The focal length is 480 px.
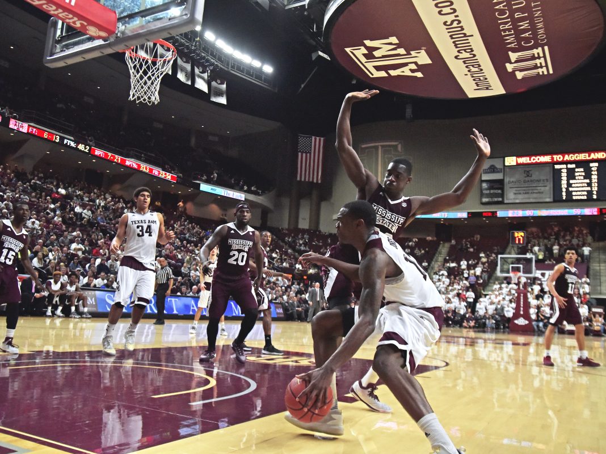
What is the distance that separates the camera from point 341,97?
29416 millimetres

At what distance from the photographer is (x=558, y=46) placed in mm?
11626

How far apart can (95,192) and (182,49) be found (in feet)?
27.1

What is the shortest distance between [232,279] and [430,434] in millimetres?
3940

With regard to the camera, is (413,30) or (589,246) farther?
(589,246)

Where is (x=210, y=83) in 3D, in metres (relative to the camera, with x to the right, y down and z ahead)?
(-5.03, -7.86, 25.92)

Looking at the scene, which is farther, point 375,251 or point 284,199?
point 284,199

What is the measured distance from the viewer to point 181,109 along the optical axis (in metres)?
30.1

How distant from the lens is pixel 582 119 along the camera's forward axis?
28164 millimetres

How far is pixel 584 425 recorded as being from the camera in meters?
3.36

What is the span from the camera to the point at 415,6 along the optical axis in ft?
34.6

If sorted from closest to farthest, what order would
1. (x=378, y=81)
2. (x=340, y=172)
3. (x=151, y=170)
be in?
(x=378, y=81)
(x=151, y=170)
(x=340, y=172)

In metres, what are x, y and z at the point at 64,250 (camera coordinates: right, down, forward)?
(-7.61, 0.74, 15.18)

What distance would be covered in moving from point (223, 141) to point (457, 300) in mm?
21200

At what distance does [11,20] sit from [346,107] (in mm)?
23932

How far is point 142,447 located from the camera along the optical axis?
7.70 ft

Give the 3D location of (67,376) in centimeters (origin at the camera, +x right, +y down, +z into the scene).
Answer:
(-207, 131, 418)

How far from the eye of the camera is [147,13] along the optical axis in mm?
7701

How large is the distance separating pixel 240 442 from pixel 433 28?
11023 mm

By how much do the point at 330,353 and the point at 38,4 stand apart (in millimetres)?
6959

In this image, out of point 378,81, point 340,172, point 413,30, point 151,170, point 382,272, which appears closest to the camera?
point 382,272

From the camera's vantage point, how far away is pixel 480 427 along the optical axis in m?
3.20

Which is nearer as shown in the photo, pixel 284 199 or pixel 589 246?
pixel 589 246
